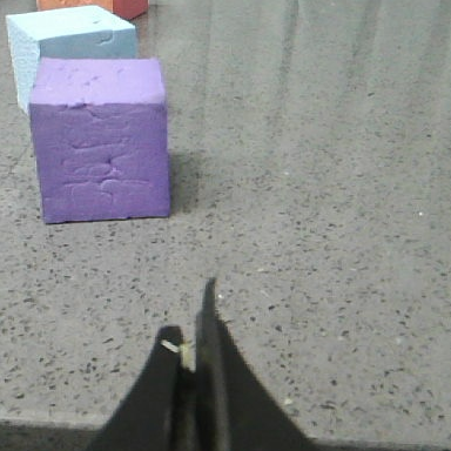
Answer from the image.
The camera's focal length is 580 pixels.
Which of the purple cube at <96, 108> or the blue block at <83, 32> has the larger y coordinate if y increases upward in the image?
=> The blue block.
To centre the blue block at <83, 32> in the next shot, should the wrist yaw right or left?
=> Left.
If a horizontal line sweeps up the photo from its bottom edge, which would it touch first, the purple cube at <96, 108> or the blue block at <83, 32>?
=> The purple cube.
